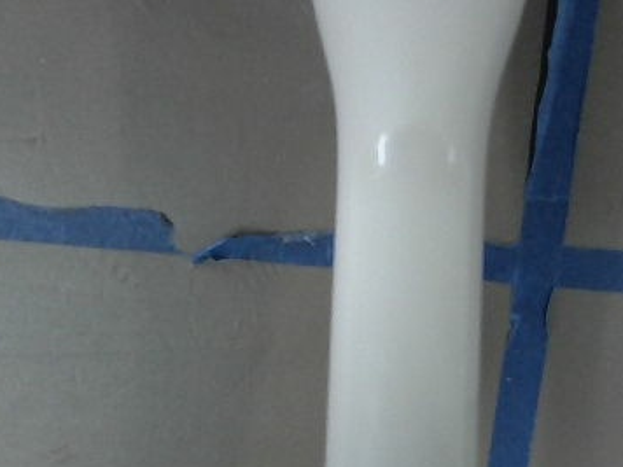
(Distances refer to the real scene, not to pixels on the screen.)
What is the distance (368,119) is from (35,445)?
12.9cm

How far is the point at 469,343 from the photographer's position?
0.127 m

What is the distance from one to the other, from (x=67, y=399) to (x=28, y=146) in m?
0.062

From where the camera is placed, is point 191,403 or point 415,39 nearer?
point 415,39

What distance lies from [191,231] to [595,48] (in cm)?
9.6

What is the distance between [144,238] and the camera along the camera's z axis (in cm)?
18.9

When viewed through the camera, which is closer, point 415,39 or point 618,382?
point 415,39

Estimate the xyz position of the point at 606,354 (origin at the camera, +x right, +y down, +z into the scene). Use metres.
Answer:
(0.069, 0.028, 0.185)

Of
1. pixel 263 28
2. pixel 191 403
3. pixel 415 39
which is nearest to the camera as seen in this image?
pixel 415 39

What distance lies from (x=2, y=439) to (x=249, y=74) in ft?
0.360

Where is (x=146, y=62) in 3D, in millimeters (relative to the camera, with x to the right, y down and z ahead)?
(-35, -37, 181)

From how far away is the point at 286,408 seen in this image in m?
0.196

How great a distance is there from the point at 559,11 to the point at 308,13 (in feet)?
0.170

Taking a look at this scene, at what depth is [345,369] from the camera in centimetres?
12.8

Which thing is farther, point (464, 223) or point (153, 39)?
point (153, 39)

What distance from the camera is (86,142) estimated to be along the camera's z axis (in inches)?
7.31

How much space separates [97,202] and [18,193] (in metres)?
0.018

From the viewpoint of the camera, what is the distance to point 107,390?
19.9cm

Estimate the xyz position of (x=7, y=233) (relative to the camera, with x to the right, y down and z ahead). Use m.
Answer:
(-0.070, 0.000, 0.192)

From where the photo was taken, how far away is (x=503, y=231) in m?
0.180

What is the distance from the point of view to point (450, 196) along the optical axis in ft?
0.415

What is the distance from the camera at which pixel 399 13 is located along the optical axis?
12.5 centimetres

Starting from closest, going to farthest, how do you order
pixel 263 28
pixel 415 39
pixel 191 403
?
pixel 415 39
pixel 263 28
pixel 191 403
